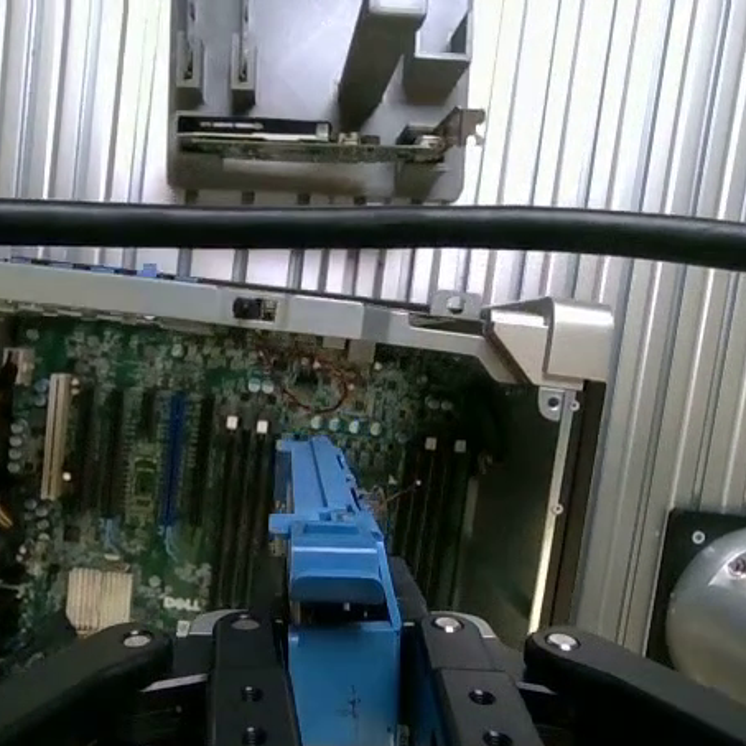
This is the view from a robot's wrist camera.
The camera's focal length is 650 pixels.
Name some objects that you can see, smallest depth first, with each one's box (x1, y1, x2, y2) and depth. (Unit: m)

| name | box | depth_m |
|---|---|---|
| round silver metal device | [547, 632, 580, 652] | 0.104 |
| green expansion card | [8, 318, 506, 631] | 0.457 |

